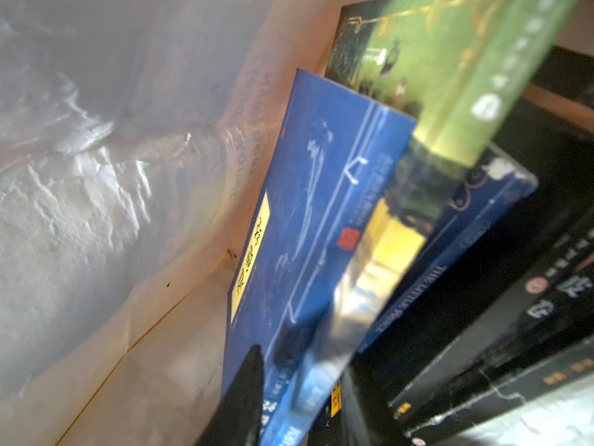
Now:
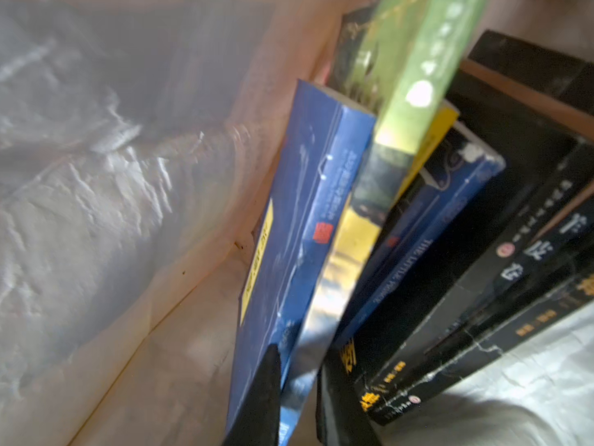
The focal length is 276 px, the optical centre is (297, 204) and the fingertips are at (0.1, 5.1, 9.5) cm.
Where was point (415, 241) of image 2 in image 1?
[427, 267]
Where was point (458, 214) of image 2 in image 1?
[478, 240]
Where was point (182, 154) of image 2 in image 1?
[165, 157]
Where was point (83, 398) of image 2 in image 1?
[40, 433]
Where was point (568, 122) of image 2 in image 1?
out of view
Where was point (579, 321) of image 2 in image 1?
out of view
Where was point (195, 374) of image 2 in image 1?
[176, 398]
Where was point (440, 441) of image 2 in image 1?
out of view
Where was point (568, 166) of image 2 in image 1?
out of view
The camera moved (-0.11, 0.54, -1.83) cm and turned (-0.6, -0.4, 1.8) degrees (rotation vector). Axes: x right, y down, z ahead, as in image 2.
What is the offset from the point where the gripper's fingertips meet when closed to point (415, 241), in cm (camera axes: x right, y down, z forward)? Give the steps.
Match in image 1: (427, 267)
Lens distortion: small
Corrected for the turn = (427, 267) rotated by (0.6, 0.4, -1.8) degrees = (431, 260)
Disparity in y = 260 − 241 = 19 px
Pixels from centre = 260 − 204 = 56 px
Depth = (focal length × move down − pixels from centre × move ahead) ÷ disparity = (276 × 0.54 − 56 × (-1.83)) ÷ 19 = (149.04 − (-102.48)) ÷ 19 = 251.52 ÷ 19 = 13.2 cm
Right of the camera = (x − centre x) × depth ÷ focal length = (415 − 297) × 13.2 ÷ 276 = 5.6 cm
Down from the camera = (y − centre y) × depth ÷ focal length = (241 − 204) × 13.2 ÷ 276 = 1.8 cm
From the fingertips = (right, down, depth) − fingertips = (5.6, 1.8, 13.2) − (0.1, 5.1, 9.5) = (5.5, -3.3, 3.7) cm
Would closing now pinch that exact spot? no
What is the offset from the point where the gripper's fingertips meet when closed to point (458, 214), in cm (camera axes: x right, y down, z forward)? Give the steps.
Match in image 1: (478, 240)
Lens distortion: small
Corrected for the turn = (478, 240) rotated by (0.6, 0.4, -1.8) degrees = (482, 231)
Disparity in x = 482 − 458 = 24 px
Pixels from centre = 482 − 297 = 185 px
Depth = (focal length × move right − pixels from centre × move ahead) ÷ disparity = (276 × (-0.11) − 185 × (-1.83)) ÷ 24 = (-30.36 − (-338.55)) ÷ 24 = 308.19 ÷ 24 = 12.8 cm
Right of the camera = (x − centre x) × depth ÷ focal length = (458 − 297) × 12.8 ÷ 276 = 7.5 cm
Down from the camera = (y − centre y) × depth ÷ focal length = (214 − 204) × 12.8 ÷ 276 = 0.5 cm
From the fingertips = (right, down, depth) − fingertips = (7.5, 0.5, 12.8) − (0.1, 5.1, 9.5) = (7.4, -4.6, 3.3) cm
Would closing now pinch that exact spot? no
